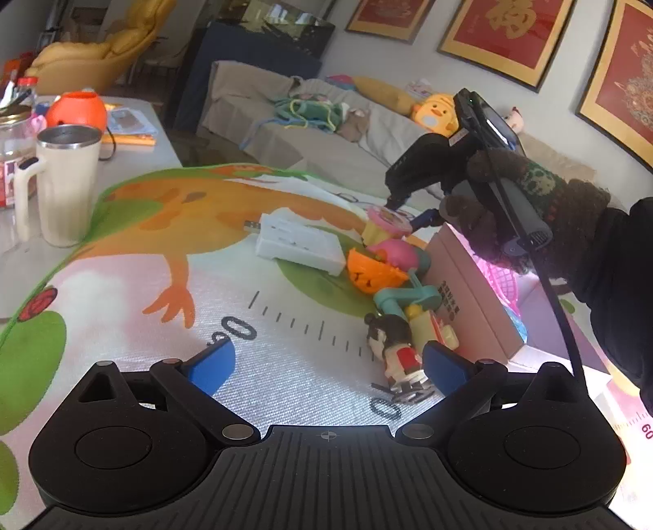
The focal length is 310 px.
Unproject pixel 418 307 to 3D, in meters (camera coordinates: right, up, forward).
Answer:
(0.074, -0.032, 0.243)

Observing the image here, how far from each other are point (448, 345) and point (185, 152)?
145.1 cm

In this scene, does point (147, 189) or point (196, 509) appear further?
point (147, 189)

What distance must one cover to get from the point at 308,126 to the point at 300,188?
3.344 feet

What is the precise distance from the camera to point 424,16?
1426mm

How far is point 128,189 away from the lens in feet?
1.289

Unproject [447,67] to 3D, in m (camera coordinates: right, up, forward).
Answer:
(0.708, 1.185, 1.411)

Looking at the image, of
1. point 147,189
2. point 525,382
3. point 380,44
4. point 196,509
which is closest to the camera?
point 196,509

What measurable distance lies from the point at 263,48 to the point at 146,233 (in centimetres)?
212.4

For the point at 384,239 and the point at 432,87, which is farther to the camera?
the point at 432,87

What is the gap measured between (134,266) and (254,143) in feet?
4.039

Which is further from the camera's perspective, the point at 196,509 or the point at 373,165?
the point at 373,165

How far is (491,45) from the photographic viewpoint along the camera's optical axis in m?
1.173

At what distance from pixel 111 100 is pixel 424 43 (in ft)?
5.813

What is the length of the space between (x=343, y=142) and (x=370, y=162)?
19.6cm

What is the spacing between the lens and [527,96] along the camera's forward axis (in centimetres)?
112.2

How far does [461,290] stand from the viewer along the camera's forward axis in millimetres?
251

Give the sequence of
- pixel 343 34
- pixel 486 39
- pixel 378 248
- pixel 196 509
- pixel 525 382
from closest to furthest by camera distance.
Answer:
pixel 196 509 < pixel 525 382 < pixel 378 248 < pixel 486 39 < pixel 343 34

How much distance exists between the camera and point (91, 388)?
0.210 feet

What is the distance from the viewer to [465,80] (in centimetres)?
135.2

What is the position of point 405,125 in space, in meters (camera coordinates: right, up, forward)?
(0.404, 0.748, 1.435)

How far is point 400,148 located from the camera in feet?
4.743

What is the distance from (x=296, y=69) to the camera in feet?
6.389
